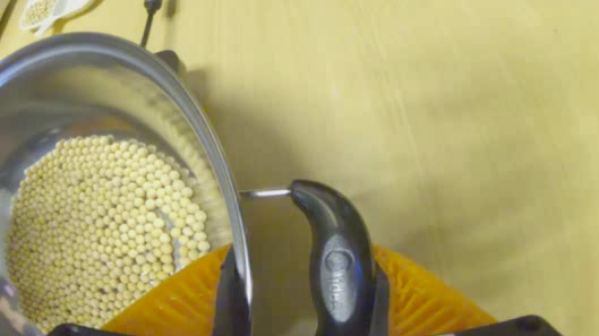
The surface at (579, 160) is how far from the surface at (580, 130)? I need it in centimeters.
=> 2.2 cm
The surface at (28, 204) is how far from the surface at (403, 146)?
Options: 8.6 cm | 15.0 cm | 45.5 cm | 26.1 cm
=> 26.1 cm
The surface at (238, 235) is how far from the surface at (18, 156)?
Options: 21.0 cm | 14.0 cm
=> 21.0 cm
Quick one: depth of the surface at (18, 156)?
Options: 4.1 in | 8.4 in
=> 8.4 in
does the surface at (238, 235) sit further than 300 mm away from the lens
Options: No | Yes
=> No
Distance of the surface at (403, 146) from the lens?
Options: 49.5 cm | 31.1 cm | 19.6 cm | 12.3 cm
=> 19.6 cm
